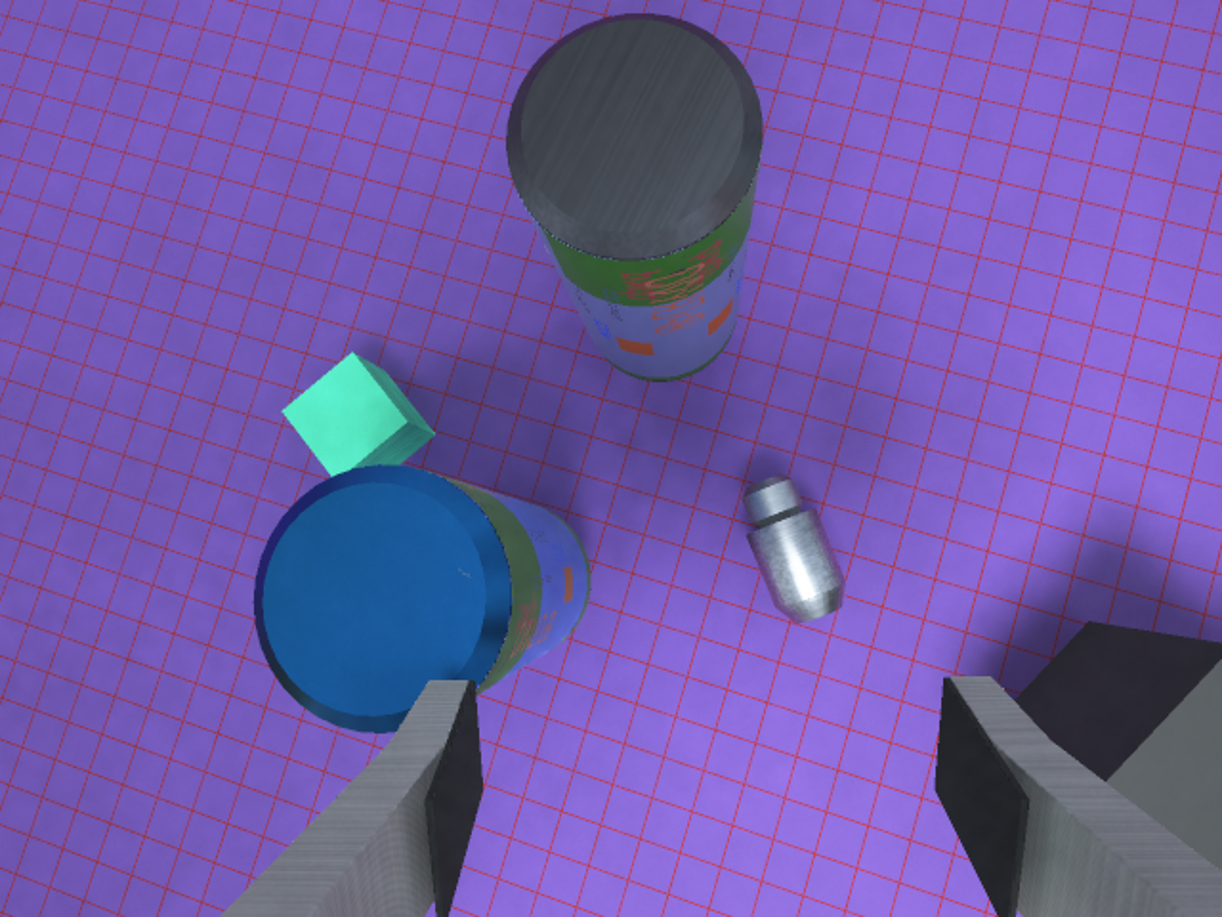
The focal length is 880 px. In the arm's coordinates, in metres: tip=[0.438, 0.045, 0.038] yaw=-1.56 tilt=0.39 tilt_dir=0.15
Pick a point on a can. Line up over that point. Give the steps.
Can: pixel (411, 591)
Spot straight below the gripper: (704, 655)
Gap right in the image ≈ -0.056 m
Gap up in the image ≈ 0.027 m
Image right, in the arm's axes = (cos(yaw), sin(yaw)) = (cos(-1.56), sin(-1.56)) = (0.011, -1.000)
Image up, in the arm's axes = (-sin(yaw), cos(yaw)) = (1.000, 0.011)
Move = gap right × image right + gap up × image up = -0.056 × (0.011, -1.000) + 0.027 × (1.000, 0.011) = (0.026, 0.056) m
Goal = tip + move = (0.438, 0.045) + (0.026, 0.056) = (0.464, 0.101) m
Distance to move = √(0.026² + 0.056²) = 0.062 m
Lined up already (within 0.02 m)? 0.062 ≥ 0.02, so no
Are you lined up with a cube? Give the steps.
Cube: pixel (358, 419)
Spot straight below the gripper: (704, 655)
Gap right in the image ≈ -0.109 m
Gap up in the image ≈ 0.078 m
Image right, in the arm's axes = (cos(yaw), sin(yaw)) = (cos(-1.56), sin(-1.56)) = (0.011, -1.000)
Image up, in the arm's axes = (-sin(yaw), cos(yaw)) = (1.000, 0.011)
Move = gap right × image right + gap up × image up = -0.109 × (0.011, -1.000) + 0.078 × (1.000, 0.011) = (0.077, 0.110) m
Goal = tip + move = (0.438, 0.045) + (0.077, 0.110) = (0.515, 0.155) m
Distance to move = √(0.077² + 0.110²) = 0.134 m
Lined up (within 0.02 m)? 0.134 ≥ 0.02, so no
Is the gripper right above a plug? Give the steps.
Plug: pixel (793, 551)
Spot straight below the gripper: (704, 655)
Gap right in the image ≈ 0.028 m
Gap up in the image ≈ 0.034 m
Image right, in the arm's axes = (cos(yaw), sin(yaw)) = (cos(-1.56), sin(-1.56)) = (0.011, -1.000)
Image up, in the arm's axes = (-sin(yaw), cos(yaw)) = (1.000, 0.011)
Move = gap right × image right + gap up × image up = 0.028 × (0.011, -1.000) + 0.034 × (1.000, 0.011) = (0.034, -0.028) m
Goal = tip + move = (0.438, 0.045) + (0.034, -0.028) = (0.472, 0.017) m
Distance to move = √(0.034² + (-0.028)²) = 0.044 m
Lined up (within 0.02 m)? 0.044 ≥ 0.02, so no
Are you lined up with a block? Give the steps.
Block: pixel (1142, 723)
Spot straight below the gripper: (704, 655)
Gap right in the image ≈ 0.105 m
Gap up in the image ≈ -0.009 m
Image right, in the arm's axes = (cos(yaw), sin(yaw)) = (cos(-1.56), sin(-1.56)) = (0.011, -1.000)
Image up, in the arm's axes = (-sin(yaw), cos(yaw)) = (1.000, 0.011)
Move = gap right × image right + gap up × image up = 0.105 × (0.011, -1.000) + (-0.009) × (1.000, 0.011) = (-0.008, -0.105) m
Goal = tip + move = (0.438, 0.045) + (-0.008, -0.105) = (0.430, -0.060) m
Distance to move = √((-0.008)² + (-0.105)²) = 0.105 m
Lined up (within 0.02 m)? 0.105 ≥ 0.02, so no
